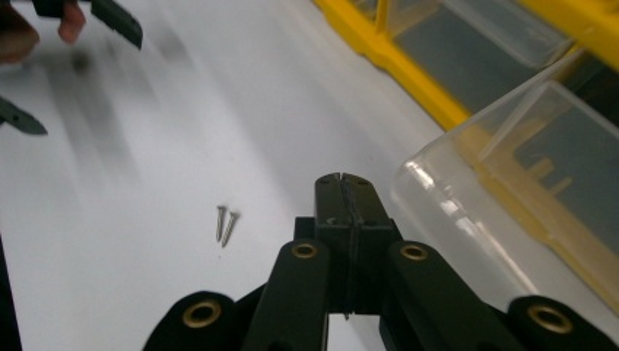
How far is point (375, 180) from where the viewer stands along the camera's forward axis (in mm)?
226

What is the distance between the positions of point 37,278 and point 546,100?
0.319 metres

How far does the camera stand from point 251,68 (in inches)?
10.93

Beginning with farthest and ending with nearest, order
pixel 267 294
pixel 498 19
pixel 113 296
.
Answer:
1. pixel 113 296
2. pixel 498 19
3. pixel 267 294

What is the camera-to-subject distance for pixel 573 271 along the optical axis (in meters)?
0.189

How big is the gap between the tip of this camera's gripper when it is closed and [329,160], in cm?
12.5

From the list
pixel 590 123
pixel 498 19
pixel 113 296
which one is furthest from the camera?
pixel 113 296

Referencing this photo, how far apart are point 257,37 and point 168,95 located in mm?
96

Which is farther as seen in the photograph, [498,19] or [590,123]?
[498,19]

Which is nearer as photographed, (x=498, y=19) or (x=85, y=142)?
(x=498, y=19)

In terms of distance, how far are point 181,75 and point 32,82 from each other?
14.2cm

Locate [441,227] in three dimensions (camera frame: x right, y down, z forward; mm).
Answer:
(88, 35, 210)

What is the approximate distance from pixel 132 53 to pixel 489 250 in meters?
0.340

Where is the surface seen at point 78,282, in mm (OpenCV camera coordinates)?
(-157, 73, 215)

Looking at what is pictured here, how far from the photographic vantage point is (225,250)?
215mm

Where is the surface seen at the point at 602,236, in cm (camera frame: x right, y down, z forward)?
(14.2, 2.9, 15.2)

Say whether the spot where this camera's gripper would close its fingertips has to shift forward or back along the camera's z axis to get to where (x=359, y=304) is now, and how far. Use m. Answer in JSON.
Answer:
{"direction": "back", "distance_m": 0.033}

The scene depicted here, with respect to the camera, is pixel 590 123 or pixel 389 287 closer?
pixel 389 287

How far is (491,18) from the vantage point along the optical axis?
148 mm

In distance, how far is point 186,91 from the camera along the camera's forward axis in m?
0.274

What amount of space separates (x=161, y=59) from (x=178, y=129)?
8.2 cm

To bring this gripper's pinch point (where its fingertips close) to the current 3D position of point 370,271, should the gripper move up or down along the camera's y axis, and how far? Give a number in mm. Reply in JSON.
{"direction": "down", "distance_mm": 17}

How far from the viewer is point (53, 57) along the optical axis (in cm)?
30.2

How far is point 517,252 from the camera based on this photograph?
0.200 m

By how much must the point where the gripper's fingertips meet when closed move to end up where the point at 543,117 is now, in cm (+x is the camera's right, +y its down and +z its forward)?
(9.6, -3.2, 2.8)

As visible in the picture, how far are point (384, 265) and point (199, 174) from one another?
19.6cm

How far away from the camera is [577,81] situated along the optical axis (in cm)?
14.7
